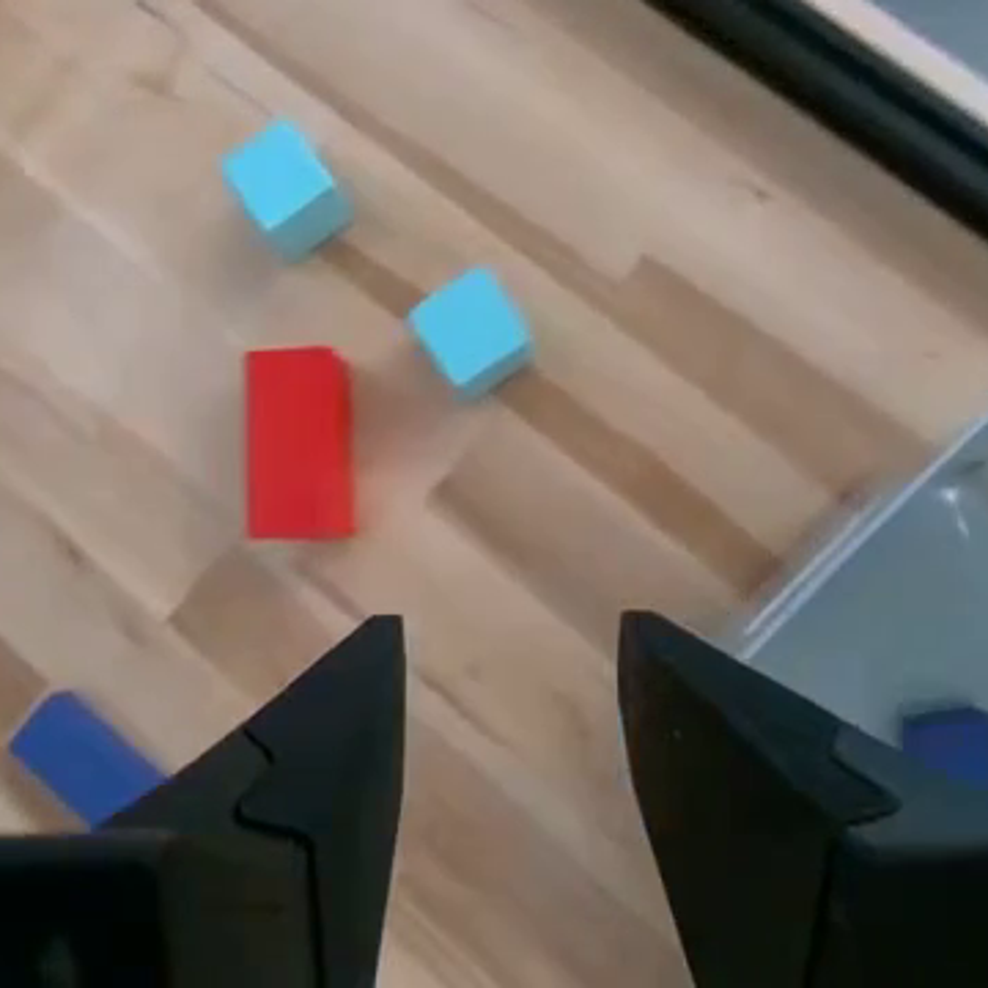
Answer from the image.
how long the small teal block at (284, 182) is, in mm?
Around 41 mm
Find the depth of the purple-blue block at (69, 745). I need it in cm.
Around 30.2 cm
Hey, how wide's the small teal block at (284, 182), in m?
Around 0.029 m
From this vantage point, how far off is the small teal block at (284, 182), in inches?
Around 11.4 in
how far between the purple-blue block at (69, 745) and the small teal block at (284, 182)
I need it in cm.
Around 20.3 cm
